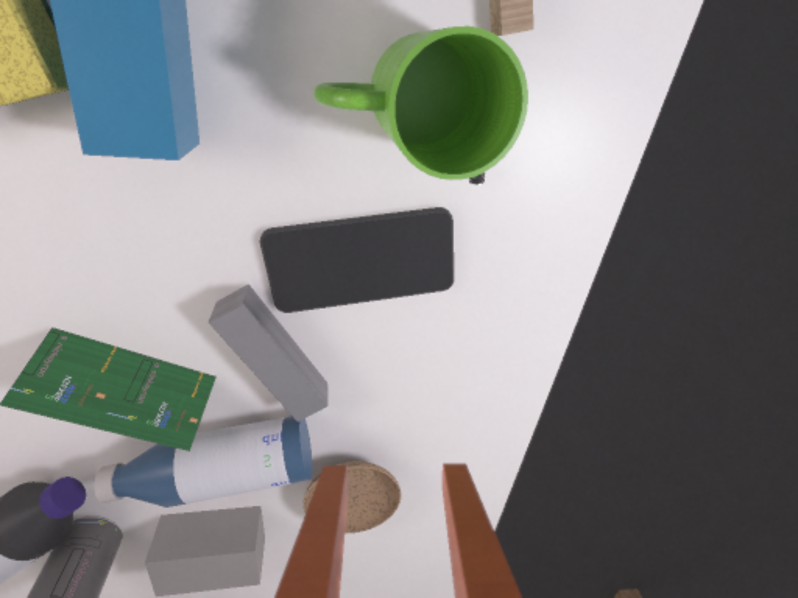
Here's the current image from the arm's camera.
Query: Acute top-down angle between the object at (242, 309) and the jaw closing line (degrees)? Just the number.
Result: 63
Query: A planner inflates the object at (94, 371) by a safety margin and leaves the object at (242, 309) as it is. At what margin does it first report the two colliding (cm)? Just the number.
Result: 4.4
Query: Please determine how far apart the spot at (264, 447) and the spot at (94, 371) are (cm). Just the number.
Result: 14.0
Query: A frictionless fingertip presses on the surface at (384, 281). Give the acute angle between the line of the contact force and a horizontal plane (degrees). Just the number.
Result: 90
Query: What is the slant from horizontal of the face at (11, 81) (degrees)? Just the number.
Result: 0
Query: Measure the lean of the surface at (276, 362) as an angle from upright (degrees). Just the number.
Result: 89
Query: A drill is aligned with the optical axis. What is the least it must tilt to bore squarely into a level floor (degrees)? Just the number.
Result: 29
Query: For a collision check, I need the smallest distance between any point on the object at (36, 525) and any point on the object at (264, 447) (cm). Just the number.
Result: 2.1
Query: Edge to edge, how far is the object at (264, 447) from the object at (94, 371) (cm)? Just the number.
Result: 2.1
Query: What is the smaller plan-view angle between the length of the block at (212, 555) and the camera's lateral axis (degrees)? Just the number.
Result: 3
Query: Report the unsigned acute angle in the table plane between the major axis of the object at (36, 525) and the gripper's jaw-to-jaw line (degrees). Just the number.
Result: 34
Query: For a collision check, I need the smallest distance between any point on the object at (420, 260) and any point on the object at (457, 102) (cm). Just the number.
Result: 4.5
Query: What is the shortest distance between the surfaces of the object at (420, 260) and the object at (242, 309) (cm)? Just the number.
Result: 0.7
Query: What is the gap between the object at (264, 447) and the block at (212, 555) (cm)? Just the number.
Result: 5.9
